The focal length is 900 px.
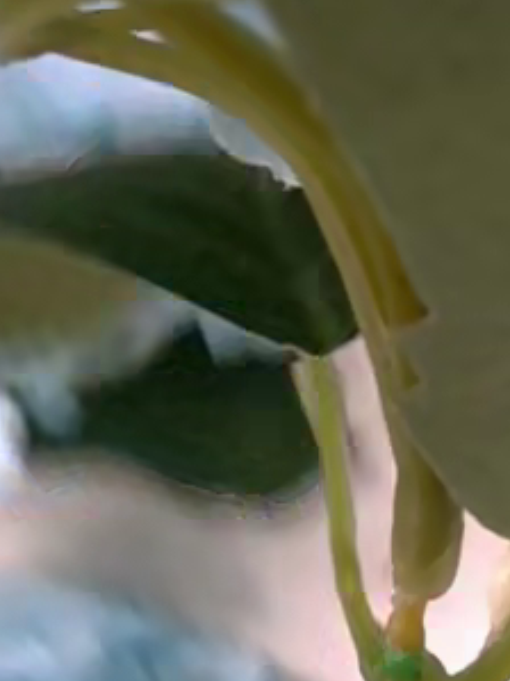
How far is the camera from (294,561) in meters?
0.253

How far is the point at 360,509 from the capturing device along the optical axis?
245 millimetres

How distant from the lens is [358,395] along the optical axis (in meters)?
0.247

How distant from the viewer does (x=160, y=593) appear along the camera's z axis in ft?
0.898

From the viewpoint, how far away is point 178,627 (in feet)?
0.853

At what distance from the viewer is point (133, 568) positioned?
0.279 m

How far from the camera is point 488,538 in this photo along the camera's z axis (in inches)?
8.99

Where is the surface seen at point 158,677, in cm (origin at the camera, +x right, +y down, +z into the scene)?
(-2.5, 8.8, 23.4)

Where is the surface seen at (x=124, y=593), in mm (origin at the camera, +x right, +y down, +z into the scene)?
(-40, 79, 280)

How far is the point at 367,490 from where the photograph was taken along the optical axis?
0.802ft

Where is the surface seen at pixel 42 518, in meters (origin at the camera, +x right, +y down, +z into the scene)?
(-0.069, 0.058, 0.296)

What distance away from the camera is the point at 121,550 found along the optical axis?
281 mm
